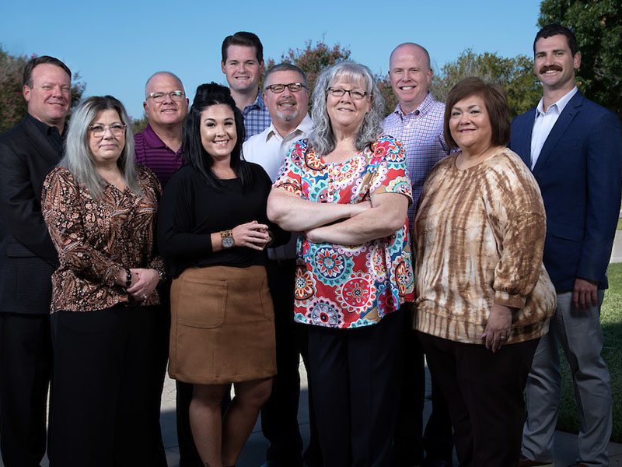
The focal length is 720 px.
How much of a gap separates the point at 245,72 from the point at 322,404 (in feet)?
8.90

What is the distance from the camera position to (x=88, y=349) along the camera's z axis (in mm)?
3610

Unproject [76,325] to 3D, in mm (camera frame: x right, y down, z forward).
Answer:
(-1166, 458, 3587)

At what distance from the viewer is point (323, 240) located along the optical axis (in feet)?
11.6

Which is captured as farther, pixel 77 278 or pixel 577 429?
pixel 577 429

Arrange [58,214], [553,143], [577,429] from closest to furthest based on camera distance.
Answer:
[58,214] < [553,143] < [577,429]

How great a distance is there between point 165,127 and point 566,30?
2564 mm

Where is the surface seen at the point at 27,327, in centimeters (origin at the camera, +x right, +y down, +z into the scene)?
(-155, 51, 394)

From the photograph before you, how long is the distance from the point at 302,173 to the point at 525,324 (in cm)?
133

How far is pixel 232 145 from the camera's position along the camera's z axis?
12.7 feet

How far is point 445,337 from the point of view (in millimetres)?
3474

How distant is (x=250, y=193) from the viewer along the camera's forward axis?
387 centimetres

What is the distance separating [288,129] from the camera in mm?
4661

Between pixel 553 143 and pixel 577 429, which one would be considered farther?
pixel 577 429

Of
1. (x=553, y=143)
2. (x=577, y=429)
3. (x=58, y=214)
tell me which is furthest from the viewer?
(x=577, y=429)

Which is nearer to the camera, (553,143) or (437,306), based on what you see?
(437,306)

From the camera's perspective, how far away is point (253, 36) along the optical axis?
18.1 ft

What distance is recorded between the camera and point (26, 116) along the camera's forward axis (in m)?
4.13

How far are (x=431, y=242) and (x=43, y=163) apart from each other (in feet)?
7.00

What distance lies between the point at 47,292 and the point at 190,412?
101cm

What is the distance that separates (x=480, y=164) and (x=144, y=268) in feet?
5.93

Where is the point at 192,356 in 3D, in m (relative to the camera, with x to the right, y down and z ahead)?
(-0.61, 0.64, 3.72)

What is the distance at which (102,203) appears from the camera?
3588mm
